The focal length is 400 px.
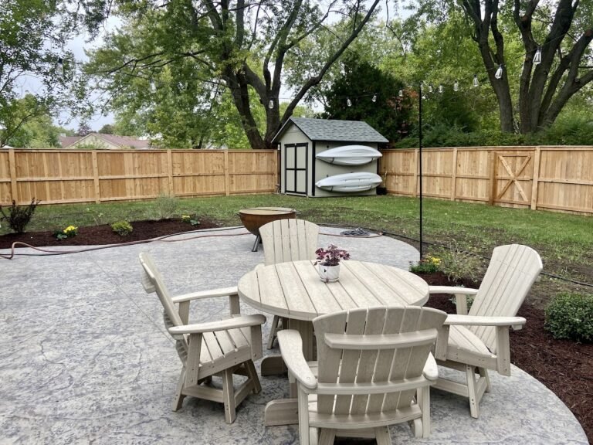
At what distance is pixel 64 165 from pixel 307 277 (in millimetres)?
12371

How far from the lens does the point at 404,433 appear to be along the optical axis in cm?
205

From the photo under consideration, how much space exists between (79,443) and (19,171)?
480 inches

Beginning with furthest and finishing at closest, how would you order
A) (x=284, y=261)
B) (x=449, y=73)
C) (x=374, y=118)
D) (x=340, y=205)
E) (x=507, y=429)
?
1. (x=449, y=73)
2. (x=374, y=118)
3. (x=340, y=205)
4. (x=284, y=261)
5. (x=507, y=429)

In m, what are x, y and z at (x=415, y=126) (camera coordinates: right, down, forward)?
(5.39, -4.35, 18.28)

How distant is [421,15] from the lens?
1602 cm

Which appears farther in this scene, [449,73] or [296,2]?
[449,73]

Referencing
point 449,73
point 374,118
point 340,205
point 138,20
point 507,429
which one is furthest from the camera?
point 449,73

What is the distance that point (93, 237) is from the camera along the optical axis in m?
7.14

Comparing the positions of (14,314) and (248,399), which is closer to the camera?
(248,399)

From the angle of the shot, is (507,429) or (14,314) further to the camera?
(14,314)

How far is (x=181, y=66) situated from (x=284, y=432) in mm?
16477

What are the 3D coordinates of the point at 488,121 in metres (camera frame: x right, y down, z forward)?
(11.97, -6.29, 25.22)

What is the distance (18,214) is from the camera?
7332mm

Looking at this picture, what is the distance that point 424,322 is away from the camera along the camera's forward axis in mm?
1542

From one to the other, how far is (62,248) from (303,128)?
408 inches

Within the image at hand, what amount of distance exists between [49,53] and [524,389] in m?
15.5

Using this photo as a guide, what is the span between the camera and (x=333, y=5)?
1595 centimetres

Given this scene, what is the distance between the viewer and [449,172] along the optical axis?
1369 cm

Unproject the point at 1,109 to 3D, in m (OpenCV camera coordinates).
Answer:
(-9.05, -3.48, 12.42)

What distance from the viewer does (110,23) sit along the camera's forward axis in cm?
1520

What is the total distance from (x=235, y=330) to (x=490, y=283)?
1629 mm

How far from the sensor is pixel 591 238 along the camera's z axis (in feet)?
23.7
